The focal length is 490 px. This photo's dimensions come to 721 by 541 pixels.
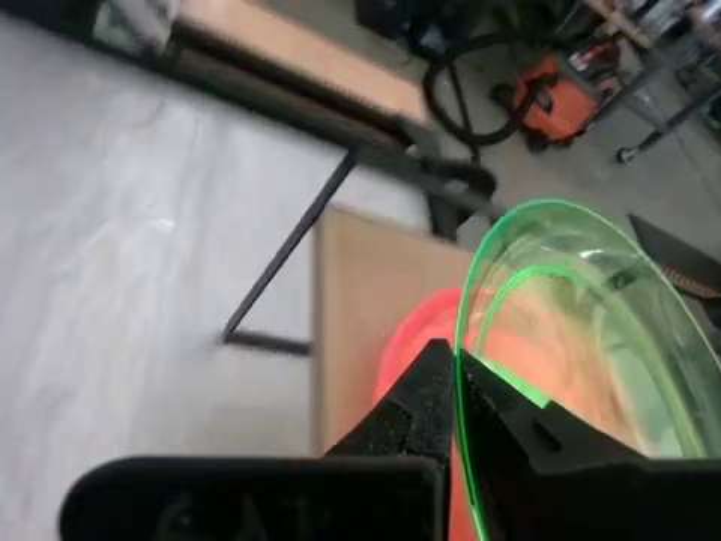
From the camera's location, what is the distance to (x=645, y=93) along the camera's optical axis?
9.985 feet

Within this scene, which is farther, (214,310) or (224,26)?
(224,26)

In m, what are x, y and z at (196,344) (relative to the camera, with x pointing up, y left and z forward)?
(-0.046, 0.101, 0.311)

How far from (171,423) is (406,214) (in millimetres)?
286

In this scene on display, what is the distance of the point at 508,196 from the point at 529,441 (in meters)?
2.310

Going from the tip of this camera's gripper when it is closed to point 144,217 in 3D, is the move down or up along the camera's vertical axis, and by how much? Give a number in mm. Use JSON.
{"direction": "up", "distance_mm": 55}

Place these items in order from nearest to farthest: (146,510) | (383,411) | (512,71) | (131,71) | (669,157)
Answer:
(146,510), (383,411), (131,71), (512,71), (669,157)

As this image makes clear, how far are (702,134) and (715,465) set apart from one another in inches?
236.27

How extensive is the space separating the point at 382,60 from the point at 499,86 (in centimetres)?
84.0

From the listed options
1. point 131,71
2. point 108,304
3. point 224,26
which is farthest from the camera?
point 224,26

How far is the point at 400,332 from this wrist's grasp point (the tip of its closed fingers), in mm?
96

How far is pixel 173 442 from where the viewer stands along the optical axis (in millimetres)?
276

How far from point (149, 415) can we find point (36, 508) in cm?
6.2

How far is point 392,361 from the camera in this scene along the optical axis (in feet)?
0.640

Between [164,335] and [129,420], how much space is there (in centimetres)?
5.3

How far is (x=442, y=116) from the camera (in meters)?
2.331

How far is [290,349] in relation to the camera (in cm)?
34.1

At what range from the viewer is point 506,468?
0.066 metres

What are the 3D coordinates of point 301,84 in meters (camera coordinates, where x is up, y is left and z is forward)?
(0.180, 0.056, 0.479)

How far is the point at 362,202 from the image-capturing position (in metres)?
0.453

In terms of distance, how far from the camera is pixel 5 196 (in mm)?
301

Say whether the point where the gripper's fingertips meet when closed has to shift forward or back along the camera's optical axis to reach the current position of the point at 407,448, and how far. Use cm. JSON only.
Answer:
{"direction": "back", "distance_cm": 4.8}

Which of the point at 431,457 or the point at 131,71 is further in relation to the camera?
the point at 131,71

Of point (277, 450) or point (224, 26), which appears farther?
point (224, 26)

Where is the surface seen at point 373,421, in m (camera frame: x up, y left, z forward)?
(-0.021, -0.002, 0.069)

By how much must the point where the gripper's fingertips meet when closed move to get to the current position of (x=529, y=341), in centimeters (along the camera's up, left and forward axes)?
(-0.4, -3.5, 4.5)

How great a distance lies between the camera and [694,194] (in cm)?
388.8
